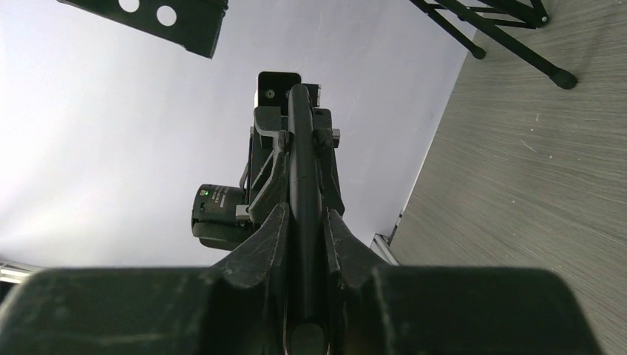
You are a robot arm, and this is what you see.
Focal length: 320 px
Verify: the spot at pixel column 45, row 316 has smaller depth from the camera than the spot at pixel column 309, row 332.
Yes

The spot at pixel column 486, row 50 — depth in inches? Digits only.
22.9

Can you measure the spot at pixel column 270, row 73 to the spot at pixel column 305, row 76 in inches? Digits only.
16.2

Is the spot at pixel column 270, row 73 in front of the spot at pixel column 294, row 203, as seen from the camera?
No

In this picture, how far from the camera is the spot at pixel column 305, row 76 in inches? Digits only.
27.1

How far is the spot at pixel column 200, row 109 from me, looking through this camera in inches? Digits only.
26.8

